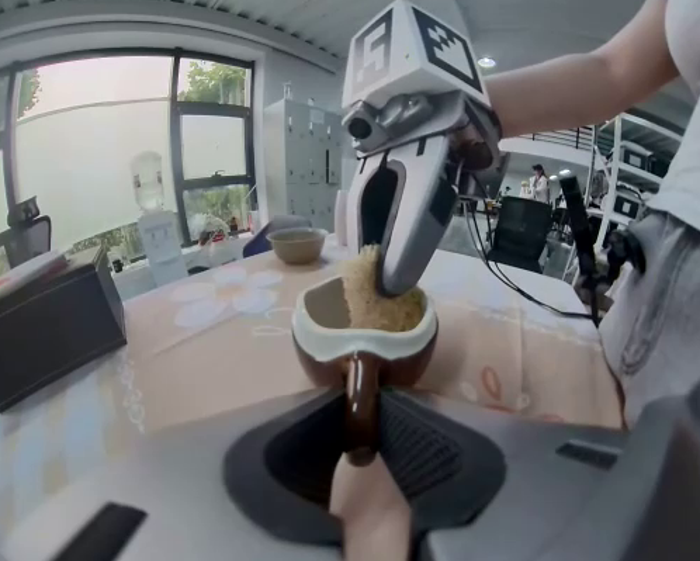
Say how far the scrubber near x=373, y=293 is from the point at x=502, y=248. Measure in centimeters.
Around 194.7 centimetres, point to point.

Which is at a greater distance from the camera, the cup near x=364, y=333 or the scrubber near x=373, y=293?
It's the scrubber.

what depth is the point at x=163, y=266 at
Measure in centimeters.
It's about 146.1 centimetres away.

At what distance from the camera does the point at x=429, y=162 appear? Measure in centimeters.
About 10.8 centimetres from the camera.

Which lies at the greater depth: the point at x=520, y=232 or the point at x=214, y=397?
The point at x=520, y=232 is further.

